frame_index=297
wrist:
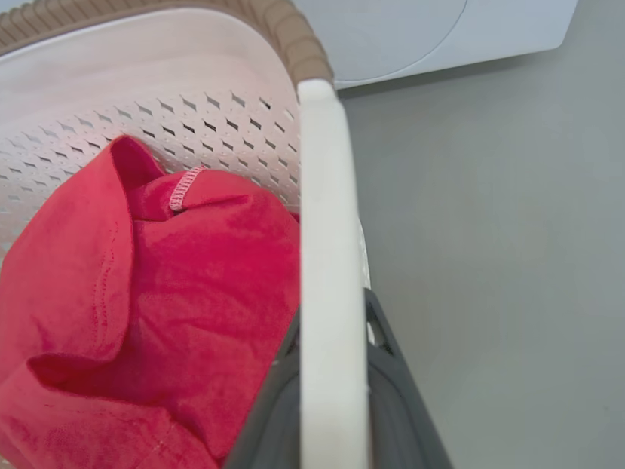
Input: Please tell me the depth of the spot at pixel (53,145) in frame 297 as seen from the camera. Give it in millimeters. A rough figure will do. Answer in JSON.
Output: {"value_mm": 179}
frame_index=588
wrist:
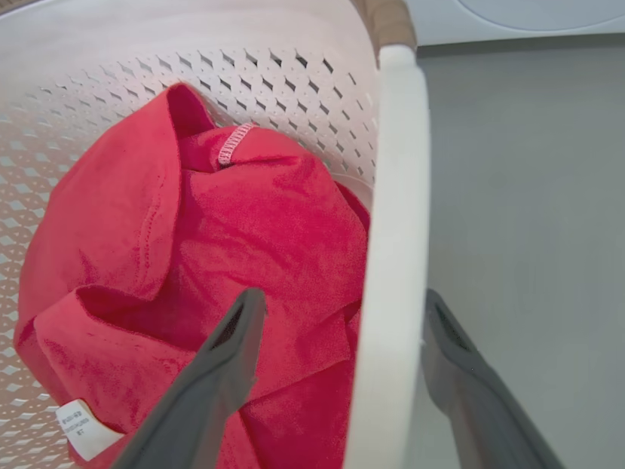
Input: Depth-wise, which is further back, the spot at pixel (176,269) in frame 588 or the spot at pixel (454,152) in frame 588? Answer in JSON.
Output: {"value": "spot at pixel (454,152) in frame 588"}
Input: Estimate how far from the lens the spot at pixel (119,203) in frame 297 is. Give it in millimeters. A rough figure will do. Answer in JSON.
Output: {"value_mm": 171}
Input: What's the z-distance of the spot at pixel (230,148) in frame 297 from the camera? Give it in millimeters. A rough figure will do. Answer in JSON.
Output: {"value_mm": 172}
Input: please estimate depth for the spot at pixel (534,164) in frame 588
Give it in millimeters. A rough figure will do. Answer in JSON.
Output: {"value_mm": 200}
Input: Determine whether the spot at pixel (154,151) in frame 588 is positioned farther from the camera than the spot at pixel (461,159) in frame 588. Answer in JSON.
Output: {"value": false}
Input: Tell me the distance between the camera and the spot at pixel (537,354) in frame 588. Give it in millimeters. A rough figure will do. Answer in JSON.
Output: {"value_mm": 184}
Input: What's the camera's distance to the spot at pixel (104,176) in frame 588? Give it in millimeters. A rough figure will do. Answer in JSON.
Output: {"value_mm": 188}
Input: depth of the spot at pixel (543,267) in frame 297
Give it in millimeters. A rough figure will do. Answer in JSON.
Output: {"value_mm": 187}
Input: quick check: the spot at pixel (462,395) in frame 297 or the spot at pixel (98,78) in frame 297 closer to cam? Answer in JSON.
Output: {"value": "spot at pixel (98,78) in frame 297"}
